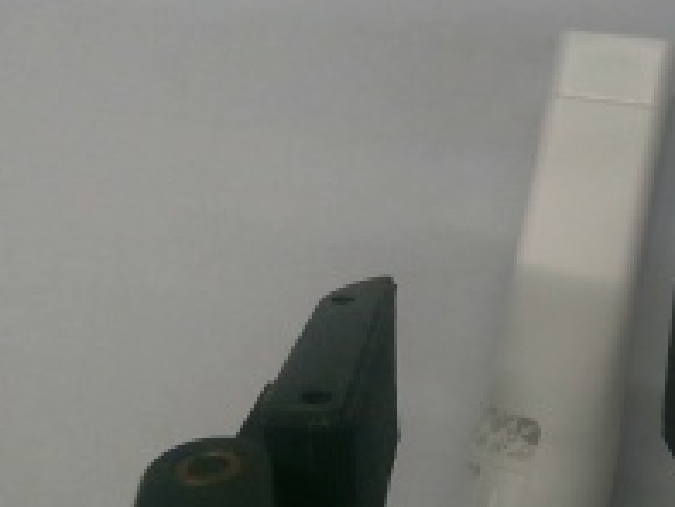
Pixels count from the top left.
- Is the point at (268, 210) out past 94mm from the camera? (yes/no)
- yes
- Find out if the point at (635, 457) is farther than 200mm from the camera
(yes/no)
- no
- Depth reading at the point at (90, 186) in mm? No need to be exact.
- 176mm
- distance the point at (268, 210) and the point at (656, 337)
(Unit: mm) No need to be exact.
- 81mm
- Could you estimate how far the point at (169, 251) is from the camera in mm? No need to be exact.
- 166mm
- Given the point at (656, 46) and the point at (457, 77), return the one closer to the camera.
- the point at (656, 46)
- Please report the distance between the lens and the point at (656, 337). (Unit: mm) No need to be exact.
- 126mm
